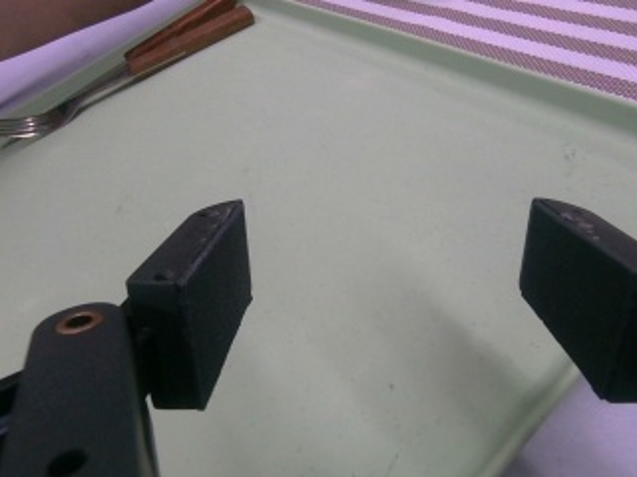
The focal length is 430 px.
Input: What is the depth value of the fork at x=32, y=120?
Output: 319 mm.
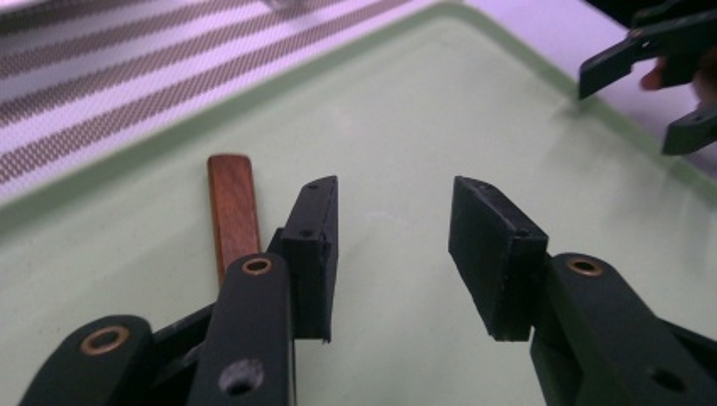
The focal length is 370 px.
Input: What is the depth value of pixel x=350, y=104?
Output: 197 mm.
